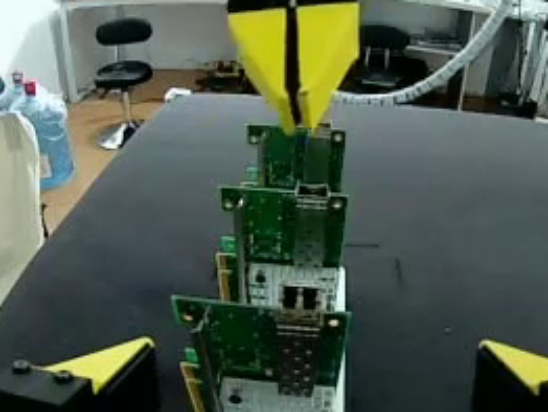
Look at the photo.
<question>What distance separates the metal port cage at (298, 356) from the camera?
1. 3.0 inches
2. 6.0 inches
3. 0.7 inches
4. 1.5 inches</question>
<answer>2. 6.0 inches</answer>
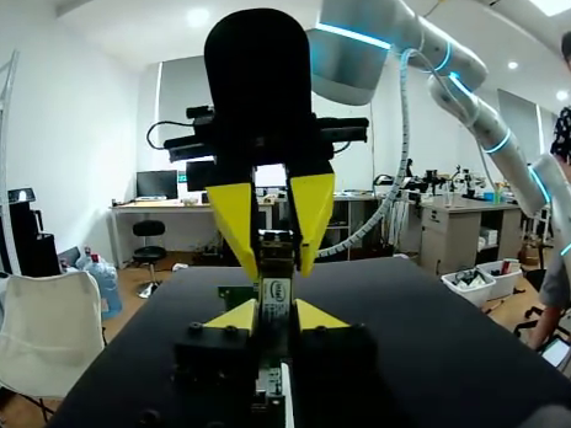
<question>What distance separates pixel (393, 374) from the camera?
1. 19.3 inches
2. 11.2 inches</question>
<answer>2. 11.2 inches</answer>
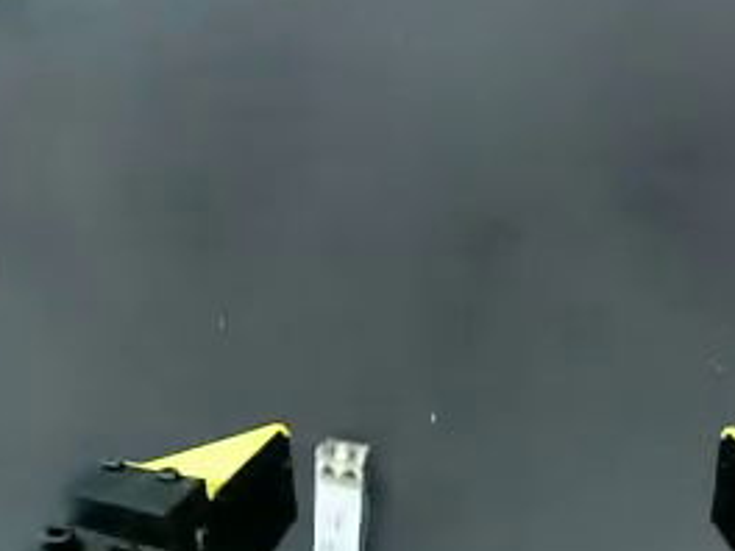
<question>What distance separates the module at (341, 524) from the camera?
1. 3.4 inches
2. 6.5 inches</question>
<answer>2. 6.5 inches</answer>
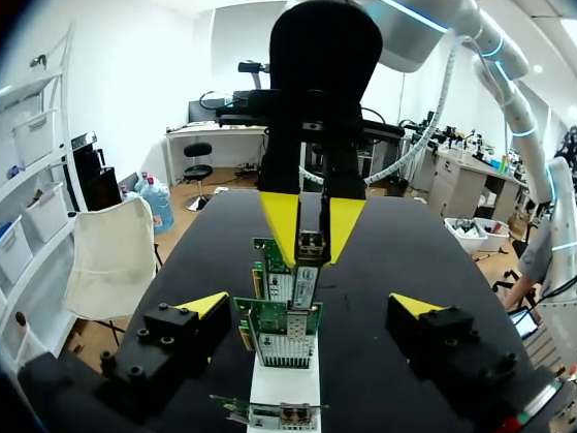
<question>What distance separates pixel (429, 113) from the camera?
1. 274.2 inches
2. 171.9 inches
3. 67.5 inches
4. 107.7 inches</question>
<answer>3. 67.5 inches</answer>
